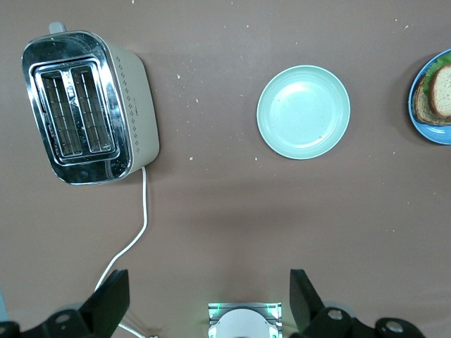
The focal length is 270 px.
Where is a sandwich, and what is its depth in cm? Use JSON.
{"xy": [435, 94], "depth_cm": 53.3}
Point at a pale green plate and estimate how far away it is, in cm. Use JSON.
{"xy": [303, 112], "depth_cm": 59.9}
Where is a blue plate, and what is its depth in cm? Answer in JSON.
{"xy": [426, 127], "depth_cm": 58.8}
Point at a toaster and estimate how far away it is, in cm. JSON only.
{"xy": [88, 105], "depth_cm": 46.1}
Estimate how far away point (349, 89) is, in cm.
58.9
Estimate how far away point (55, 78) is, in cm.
44.8
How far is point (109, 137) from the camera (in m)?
0.456
